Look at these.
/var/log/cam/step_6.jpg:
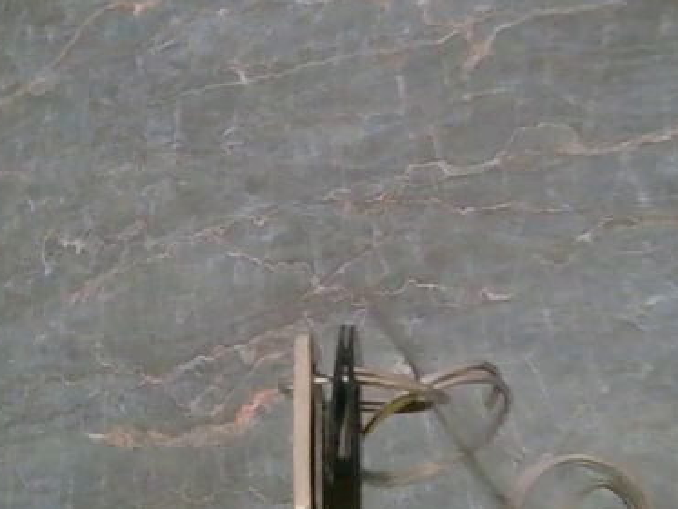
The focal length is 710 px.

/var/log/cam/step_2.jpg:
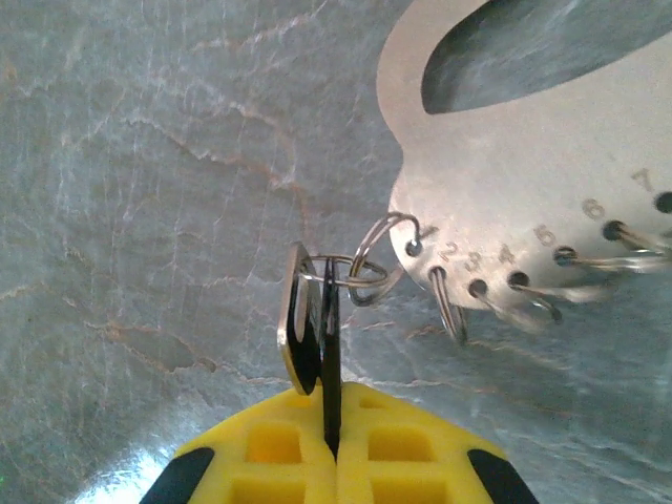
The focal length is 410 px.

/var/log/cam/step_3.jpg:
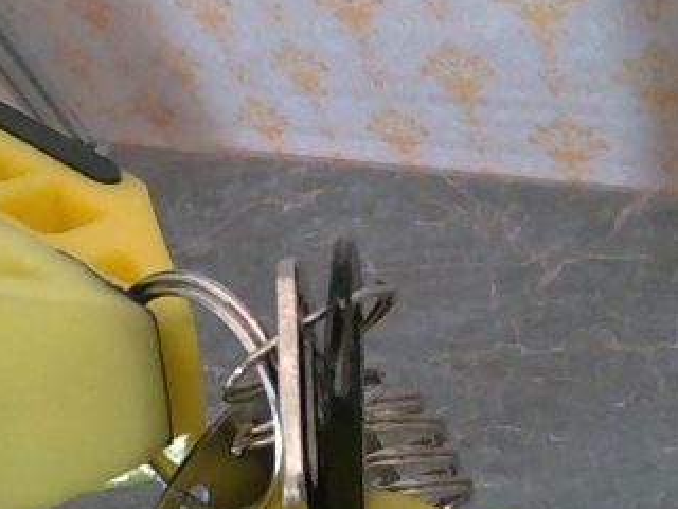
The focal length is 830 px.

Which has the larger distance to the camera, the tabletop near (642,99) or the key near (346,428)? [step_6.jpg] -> tabletop
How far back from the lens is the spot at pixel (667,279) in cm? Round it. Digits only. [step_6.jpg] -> 27
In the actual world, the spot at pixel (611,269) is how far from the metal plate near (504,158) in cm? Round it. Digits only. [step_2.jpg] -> 4
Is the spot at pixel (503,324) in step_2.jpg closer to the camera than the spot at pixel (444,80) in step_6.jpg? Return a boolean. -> true
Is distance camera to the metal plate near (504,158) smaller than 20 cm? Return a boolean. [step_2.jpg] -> true
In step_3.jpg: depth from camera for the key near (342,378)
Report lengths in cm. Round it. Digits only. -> 7
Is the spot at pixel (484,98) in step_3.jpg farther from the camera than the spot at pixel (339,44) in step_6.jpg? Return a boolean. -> true
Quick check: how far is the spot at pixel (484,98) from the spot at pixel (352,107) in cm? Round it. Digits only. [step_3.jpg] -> 12
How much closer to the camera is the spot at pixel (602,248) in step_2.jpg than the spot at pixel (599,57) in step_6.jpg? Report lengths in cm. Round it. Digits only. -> 22
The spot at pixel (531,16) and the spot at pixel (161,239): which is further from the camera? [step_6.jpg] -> spot at pixel (161,239)
